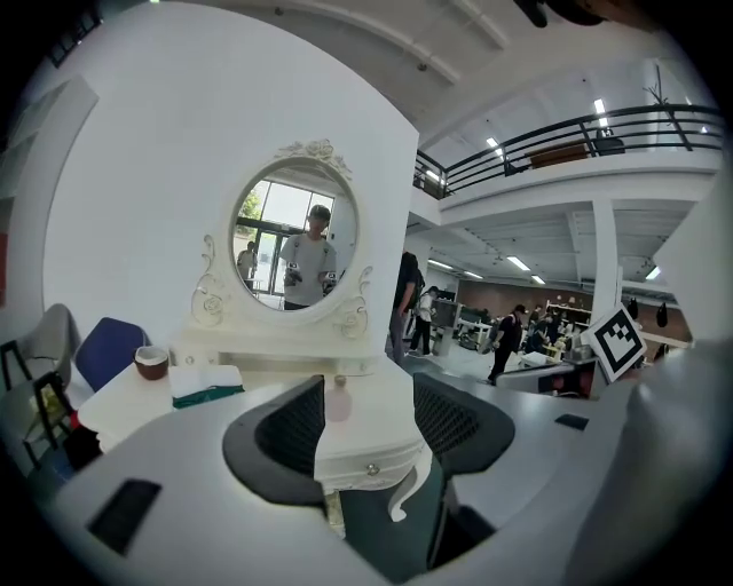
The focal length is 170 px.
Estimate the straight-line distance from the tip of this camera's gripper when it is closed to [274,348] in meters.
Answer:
0.51

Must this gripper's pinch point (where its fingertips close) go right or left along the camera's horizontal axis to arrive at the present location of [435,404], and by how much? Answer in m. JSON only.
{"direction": "right", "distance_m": 0.023}

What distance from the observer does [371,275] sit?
0.71m

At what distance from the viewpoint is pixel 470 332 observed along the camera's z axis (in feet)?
15.63

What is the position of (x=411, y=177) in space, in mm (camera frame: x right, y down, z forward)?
(225, -586, 778)

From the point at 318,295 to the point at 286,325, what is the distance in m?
0.16

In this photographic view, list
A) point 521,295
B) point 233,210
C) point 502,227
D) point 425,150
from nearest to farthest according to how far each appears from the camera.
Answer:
point 233,210 → point 502,227 → point 425,150 → point 521,295

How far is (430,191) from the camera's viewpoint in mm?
2976

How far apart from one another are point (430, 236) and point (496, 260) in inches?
87.36

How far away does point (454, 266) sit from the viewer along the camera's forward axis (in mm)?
4779

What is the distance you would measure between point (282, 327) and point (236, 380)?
0.28 m

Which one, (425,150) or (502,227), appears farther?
(425,150)

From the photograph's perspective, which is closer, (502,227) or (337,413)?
(337,413)

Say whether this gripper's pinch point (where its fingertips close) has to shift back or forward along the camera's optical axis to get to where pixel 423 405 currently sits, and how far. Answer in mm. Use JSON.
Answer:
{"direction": "back", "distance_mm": 33}

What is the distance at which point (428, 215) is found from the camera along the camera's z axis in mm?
2717

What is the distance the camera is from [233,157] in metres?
0.41

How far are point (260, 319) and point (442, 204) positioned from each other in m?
3.24

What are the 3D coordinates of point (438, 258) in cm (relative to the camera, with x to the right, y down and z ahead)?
(201.2, -97.6, 469.8)

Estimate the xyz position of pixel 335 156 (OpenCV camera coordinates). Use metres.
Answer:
(-0.123, -0.512, 0.546)

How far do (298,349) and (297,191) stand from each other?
56.1 centimetres

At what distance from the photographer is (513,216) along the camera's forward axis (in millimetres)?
1868

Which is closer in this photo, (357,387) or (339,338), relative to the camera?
(357,387)

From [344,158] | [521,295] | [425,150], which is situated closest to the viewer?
[344,158]

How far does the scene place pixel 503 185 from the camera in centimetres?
175.5

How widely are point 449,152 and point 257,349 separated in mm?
4764

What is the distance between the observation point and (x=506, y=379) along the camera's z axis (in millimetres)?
168

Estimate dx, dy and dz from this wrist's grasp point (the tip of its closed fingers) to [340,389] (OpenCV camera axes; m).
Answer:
(-0.073, 0.183, 0.273)
